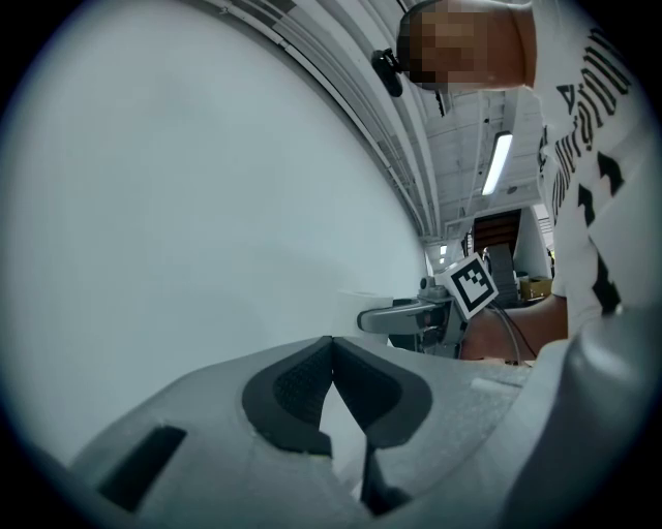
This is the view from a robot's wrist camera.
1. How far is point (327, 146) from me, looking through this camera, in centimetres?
Around 69.0 centimetres
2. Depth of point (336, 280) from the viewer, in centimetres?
Around 56.8 centimetres
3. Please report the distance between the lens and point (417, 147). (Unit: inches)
Around 53.4 inches
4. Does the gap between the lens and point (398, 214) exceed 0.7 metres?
Yes
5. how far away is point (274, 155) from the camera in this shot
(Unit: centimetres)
Around 41.6 centimetres
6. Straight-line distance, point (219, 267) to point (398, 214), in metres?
Around 1.912 metres
